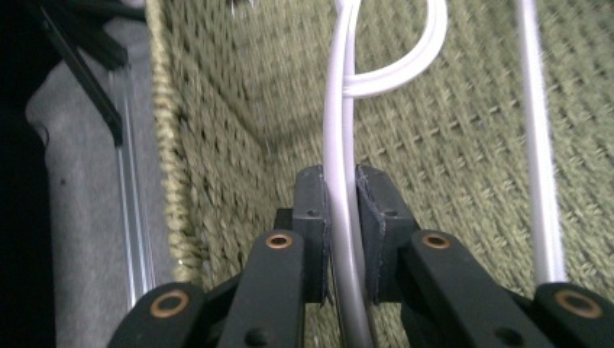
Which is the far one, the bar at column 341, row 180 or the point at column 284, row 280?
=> The bar at column 341, row 180 is deeper.
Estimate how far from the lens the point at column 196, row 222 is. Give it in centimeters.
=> That's 9.7 centimeters.
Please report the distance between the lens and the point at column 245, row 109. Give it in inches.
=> Approximately 8.3 inches.
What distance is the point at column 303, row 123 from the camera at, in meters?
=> Its depth is about 0.222 meters.
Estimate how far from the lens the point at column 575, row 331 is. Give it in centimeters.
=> Estimated at 4.9 centimeters.
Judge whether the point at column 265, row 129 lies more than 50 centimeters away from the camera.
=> no
